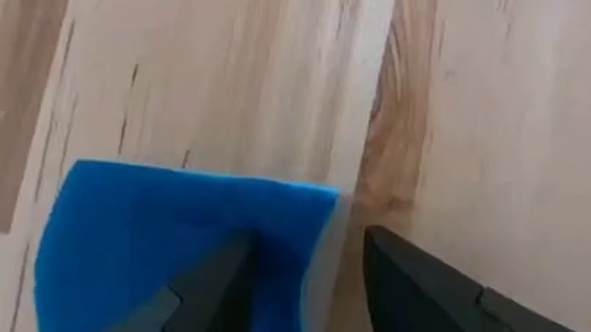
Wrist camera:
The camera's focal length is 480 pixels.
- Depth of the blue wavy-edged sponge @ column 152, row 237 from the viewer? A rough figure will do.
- 5 in
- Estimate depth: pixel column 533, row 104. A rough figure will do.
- 5 in
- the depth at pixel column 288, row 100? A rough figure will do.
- 5 in
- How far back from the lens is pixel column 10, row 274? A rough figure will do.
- 5 in
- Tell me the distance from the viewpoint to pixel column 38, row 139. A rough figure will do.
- 5 in
